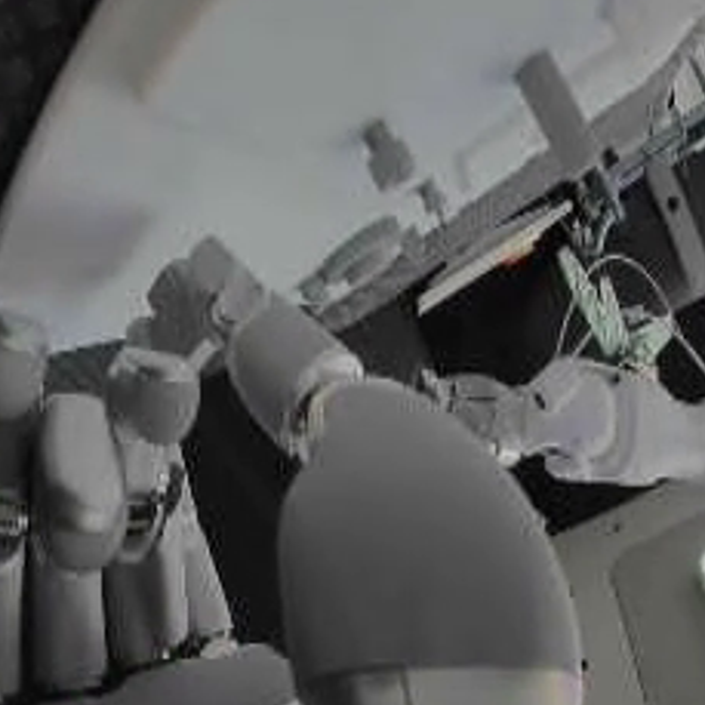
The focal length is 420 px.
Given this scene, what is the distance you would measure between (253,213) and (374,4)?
91 millimetres

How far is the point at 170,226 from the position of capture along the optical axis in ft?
0.404

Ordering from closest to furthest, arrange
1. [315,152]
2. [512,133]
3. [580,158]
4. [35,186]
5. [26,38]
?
[26,38]
[35,186]
[315,152]
[580,158]
[512,133]

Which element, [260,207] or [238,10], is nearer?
[238,10]

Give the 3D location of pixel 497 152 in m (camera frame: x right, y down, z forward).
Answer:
(0.096, -0.102, 0.256)

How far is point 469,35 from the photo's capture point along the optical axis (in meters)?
0.103

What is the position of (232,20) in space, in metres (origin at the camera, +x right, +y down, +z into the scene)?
(-0.016, -0.043, 0.057)

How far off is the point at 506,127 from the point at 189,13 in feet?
0.722

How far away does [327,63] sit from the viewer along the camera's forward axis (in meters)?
0.082

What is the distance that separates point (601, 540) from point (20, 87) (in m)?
3.131

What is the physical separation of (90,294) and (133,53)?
0.090 m

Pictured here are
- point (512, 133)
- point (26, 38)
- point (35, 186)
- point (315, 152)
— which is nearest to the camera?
point (26, 38)

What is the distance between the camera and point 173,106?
0.213 feet

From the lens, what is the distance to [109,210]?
0.312ft

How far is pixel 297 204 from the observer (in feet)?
0.561

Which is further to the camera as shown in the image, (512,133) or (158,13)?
(512,133)

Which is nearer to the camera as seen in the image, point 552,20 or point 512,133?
point 552,20

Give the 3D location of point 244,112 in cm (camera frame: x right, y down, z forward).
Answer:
(-2.0, -4.1, 8.0)

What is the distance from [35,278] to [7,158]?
38mm

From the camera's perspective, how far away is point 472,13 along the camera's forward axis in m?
0.094

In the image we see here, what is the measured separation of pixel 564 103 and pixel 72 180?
6.16 inches

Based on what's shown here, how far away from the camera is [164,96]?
6.1cm

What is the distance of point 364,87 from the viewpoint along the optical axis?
0.325ft
